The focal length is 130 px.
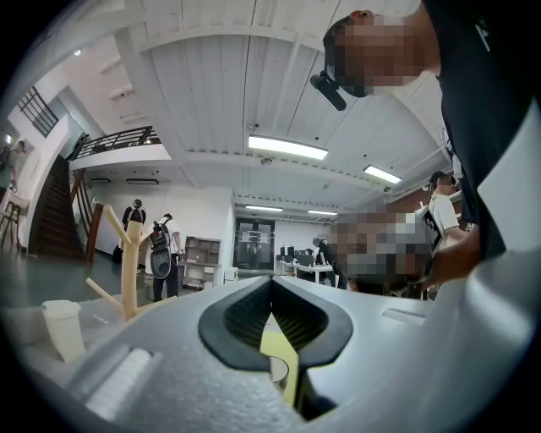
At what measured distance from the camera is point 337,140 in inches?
79.38

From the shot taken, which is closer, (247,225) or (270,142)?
(270,142)

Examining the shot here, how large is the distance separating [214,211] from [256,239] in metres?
2.130

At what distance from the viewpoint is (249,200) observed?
4.483 metres

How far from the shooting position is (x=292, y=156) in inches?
98.91

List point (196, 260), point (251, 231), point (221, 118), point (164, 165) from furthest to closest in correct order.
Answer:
point (251, 231) > point (196, 260) > point (164, 165) > point (221, 118)

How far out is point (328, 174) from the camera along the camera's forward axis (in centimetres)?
284.8

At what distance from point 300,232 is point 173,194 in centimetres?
475.0

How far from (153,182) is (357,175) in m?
5.506

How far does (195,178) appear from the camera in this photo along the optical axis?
3227 mm

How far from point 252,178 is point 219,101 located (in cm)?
207.9

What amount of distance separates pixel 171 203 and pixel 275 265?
4208 millimetres

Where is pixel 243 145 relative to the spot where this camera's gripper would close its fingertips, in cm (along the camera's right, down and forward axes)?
(-52.4, -141.5, 215.3)

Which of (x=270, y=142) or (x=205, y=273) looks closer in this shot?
(x=270, y=142)

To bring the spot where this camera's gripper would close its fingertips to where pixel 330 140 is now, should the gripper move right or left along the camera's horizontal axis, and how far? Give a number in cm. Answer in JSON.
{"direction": "right", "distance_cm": 109.5}

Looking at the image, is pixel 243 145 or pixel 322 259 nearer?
pixel 243 145

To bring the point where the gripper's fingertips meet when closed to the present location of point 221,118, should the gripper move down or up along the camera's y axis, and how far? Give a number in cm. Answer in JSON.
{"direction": "up", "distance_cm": 160.8}

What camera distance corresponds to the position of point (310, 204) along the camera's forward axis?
190.01 inches

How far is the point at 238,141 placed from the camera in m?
2.175

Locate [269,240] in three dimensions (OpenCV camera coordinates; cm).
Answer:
(-5.2, 101.1, 499.5)

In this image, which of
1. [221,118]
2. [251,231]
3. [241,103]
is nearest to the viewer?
[241,103]

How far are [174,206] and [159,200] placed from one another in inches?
23.97

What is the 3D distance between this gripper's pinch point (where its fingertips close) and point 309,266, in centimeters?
300.0

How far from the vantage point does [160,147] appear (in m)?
2.174

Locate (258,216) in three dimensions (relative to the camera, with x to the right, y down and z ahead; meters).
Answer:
(-0.481, 0.035, 4.958)

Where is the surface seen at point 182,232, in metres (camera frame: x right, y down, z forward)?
(-2.406, 0.486, 3.058)

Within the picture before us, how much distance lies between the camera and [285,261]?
434.3 cm
